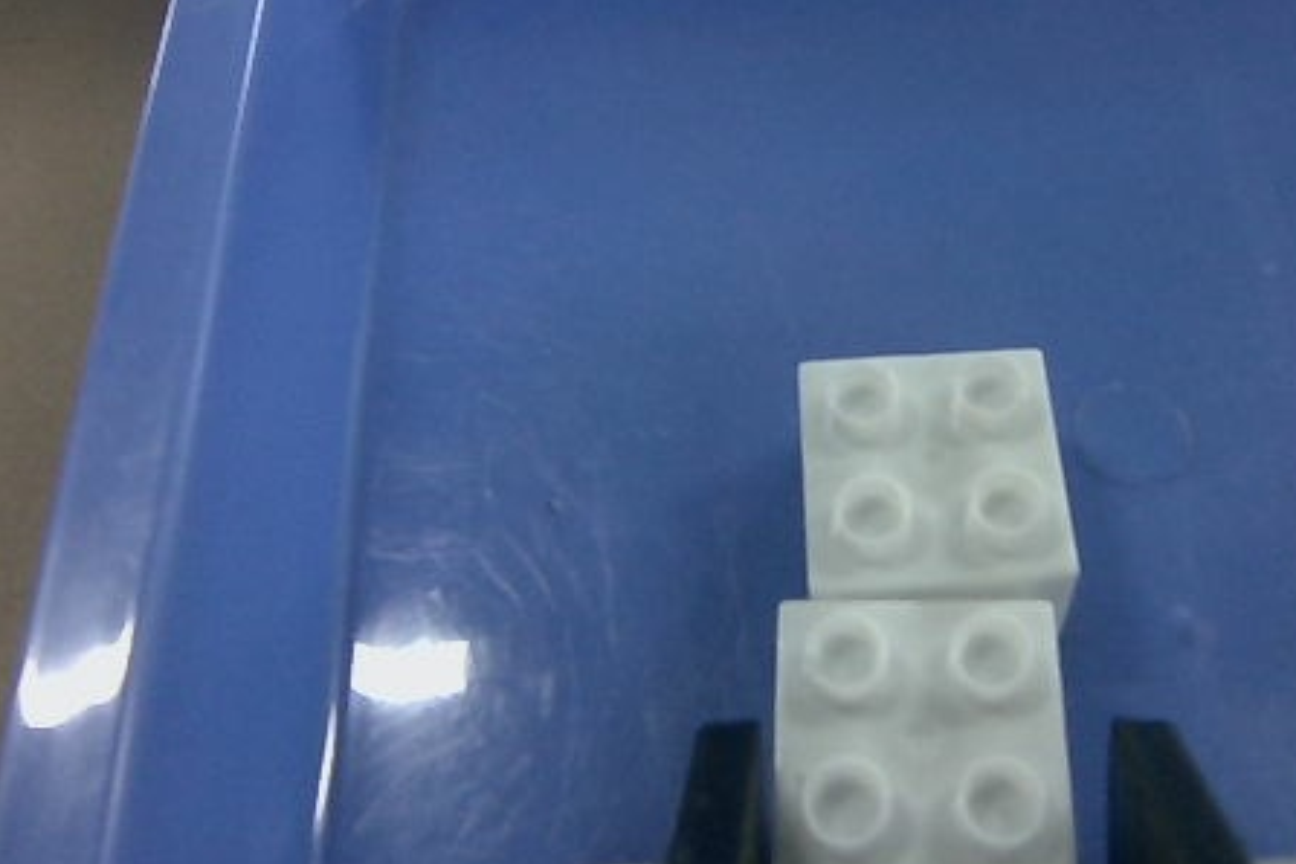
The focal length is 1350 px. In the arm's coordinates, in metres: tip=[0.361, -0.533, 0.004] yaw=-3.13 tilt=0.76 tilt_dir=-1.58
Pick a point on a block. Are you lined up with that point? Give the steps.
Block: pixel (923, 729)
Spot straight below the gripper: (934, 801)
Gap right in the image ≈ -0.002 m
Gap up in the image ≈ 0.002 m
Image right, in the arm's axes = (cos(yaw), sin(yaw)) = (cos(-3.13), sin(-3.13)) = (-1.000, -0.012)
Image up, in the arm's axes = (-sin(yaw), cos(yaw)) = (0.012, -1.000)
Move = gap right × image right + gap up × image up = -0.002 × (-1.000, -0.012) + 0.002 × (0.012, -1.000) = (0.002, -0.002) m
Target = tip + move = (0.361, -0.533) + (0.002, -0.002) = (0.363, -0.535) m
Length of the move = √(0.002² + (-0.002)²) = 0.003 m
Lined up (within 0.02 m)? 0.003 < 0.02, so yes
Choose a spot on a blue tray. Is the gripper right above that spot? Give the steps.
Blue tray: pixel (1265, 47)
Spot straight below the gripper: (934, 801)
Gap right in the image ≈ 0.065 m
Gap up in the image ≈ 0.127 m
Image right, in the arm's axes = (cos(yaw), sin(yaw)) = (cos(-3.13), sin(-3.13)) = (-1.000, -0.012)
Image up, in the arm's axes = (-sin(yaw), cos(yaw)) = (0.012, -1.000)
Move = gap right × image right + gap up × image up = 0.065 × (-1.000, -0.012) + 0.127 × (0.012, -1.000) = (-0.063, -0.128) m
Target = tip + move = (0.361, -0.533) + (-0.063, -0.128) = (0.298, -0.661) m
Length of the move = √((-0.063)² + (-0.128)²) = 0.143 m
Lined up (within 0.02 m)? 0.143 ≥ 0.02, so no
